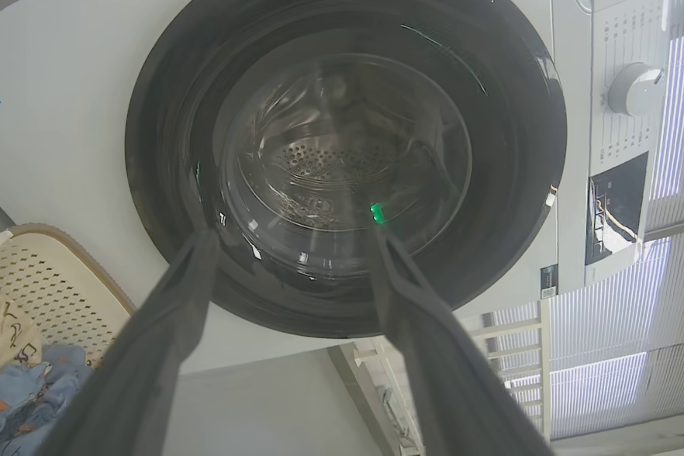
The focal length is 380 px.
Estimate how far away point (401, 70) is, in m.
0.388
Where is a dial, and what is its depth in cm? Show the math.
Location: (633, 88)
Endpoints: (627, 115), (640, 62)
Apparent size = sqrt((640 - 627)^2 + (115 - 62)^2) = 55 px
Actual size: about 5.4 cm
Distance from the camera = focal length * actual size / apparent size = 380 * 5.4 / 55 = 37.3 cm
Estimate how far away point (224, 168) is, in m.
0.456
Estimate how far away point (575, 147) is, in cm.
42.6
